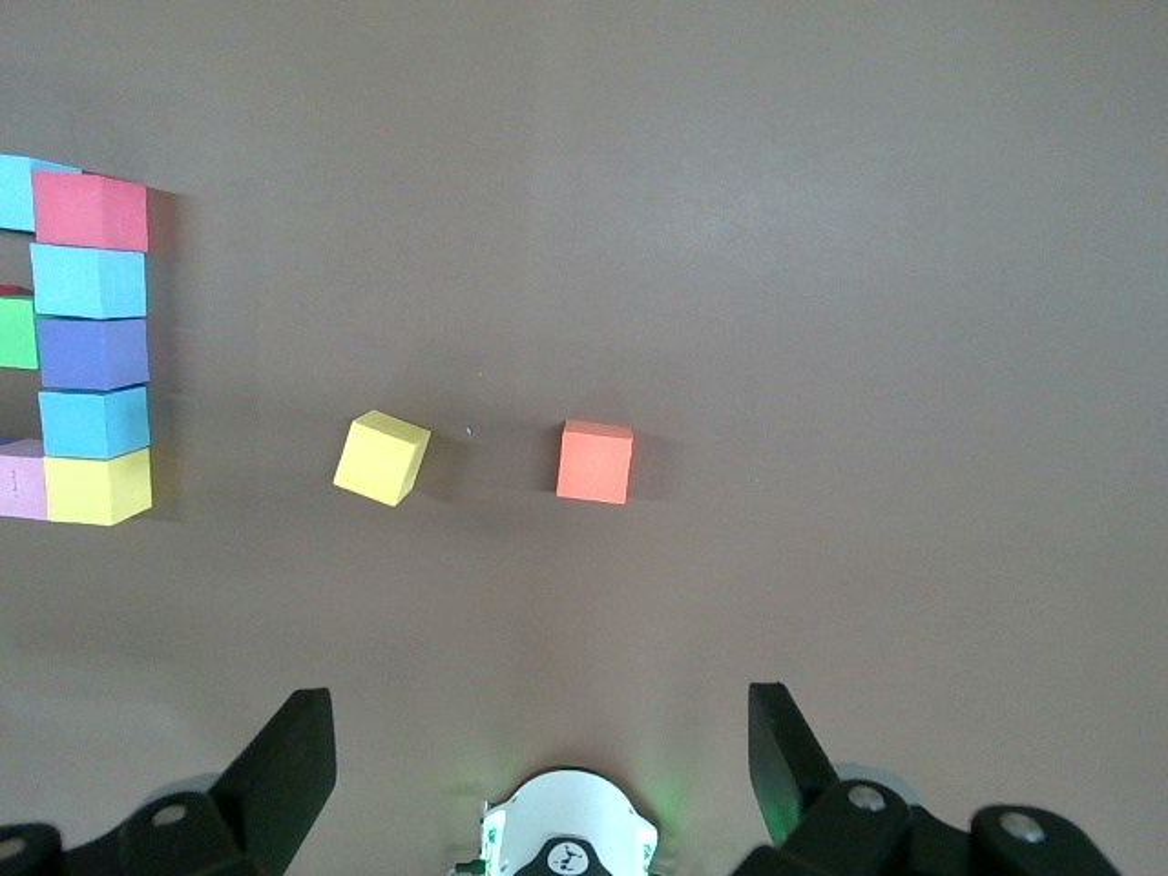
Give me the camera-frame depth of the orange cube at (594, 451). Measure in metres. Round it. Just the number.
0.63
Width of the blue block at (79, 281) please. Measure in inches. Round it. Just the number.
2
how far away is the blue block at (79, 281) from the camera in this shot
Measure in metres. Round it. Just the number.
0.60
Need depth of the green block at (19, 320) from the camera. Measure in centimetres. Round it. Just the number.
62
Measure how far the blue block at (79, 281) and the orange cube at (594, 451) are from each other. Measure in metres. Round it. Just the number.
0.47
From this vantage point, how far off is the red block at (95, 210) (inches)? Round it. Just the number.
23
